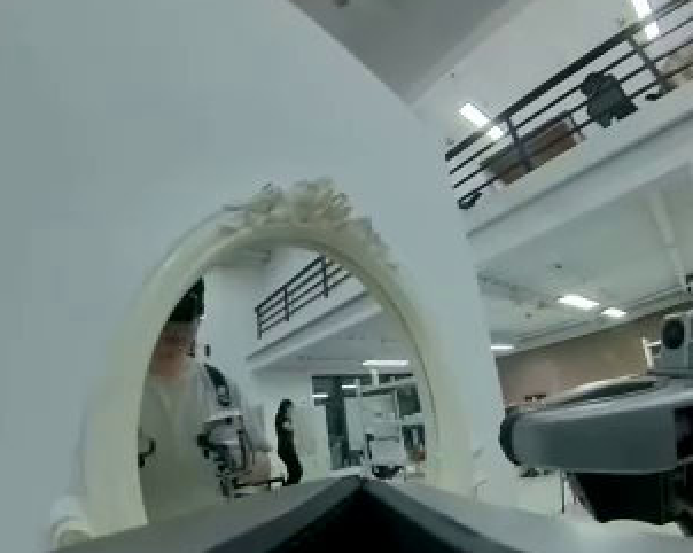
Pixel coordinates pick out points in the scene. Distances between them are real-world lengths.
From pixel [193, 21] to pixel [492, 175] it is 311.0 centimetres.
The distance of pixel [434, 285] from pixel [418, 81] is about 437.7 centimetres.
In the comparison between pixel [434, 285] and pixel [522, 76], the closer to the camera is pixel [434, 285].
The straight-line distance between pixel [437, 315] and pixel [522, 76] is 474.1 centimetres.
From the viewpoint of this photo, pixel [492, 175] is 314.3 centimetres away.
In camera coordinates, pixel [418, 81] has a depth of 414.4 centimetres.
